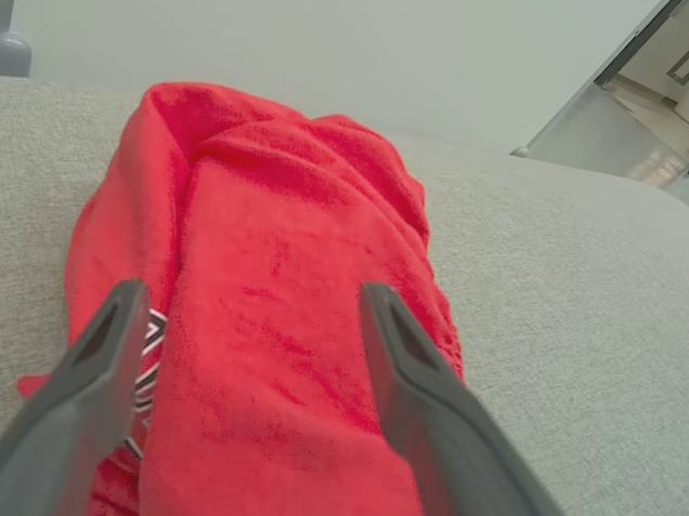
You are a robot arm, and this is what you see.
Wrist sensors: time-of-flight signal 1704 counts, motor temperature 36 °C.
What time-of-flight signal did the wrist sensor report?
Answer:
The time-of-flight signal was 1704 counts.
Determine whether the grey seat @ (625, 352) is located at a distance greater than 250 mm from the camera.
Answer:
Yes
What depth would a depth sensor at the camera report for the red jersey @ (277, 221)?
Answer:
Approximately 167 mm
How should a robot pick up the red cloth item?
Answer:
Pinch a raised fold of the fabric gently and lift it slowly.
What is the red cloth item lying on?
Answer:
A grey fabric surface
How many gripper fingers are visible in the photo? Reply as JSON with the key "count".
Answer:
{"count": 2}
